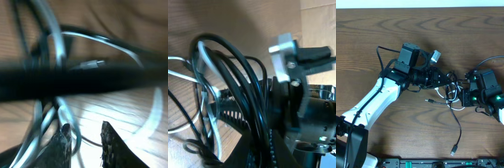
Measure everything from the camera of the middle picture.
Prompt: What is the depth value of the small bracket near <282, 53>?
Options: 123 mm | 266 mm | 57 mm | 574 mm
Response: 123 mm

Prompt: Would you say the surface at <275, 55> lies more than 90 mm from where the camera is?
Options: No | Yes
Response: Yes

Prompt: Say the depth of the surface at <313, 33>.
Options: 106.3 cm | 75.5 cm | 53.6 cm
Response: 75.5 cm

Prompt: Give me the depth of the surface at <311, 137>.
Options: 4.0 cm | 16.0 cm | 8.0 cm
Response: 16.0 cm

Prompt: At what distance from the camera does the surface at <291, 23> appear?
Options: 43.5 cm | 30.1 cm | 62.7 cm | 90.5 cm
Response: 62.7 cm

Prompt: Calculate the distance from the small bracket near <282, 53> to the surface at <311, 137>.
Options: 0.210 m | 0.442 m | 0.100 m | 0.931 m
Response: 0.100 m

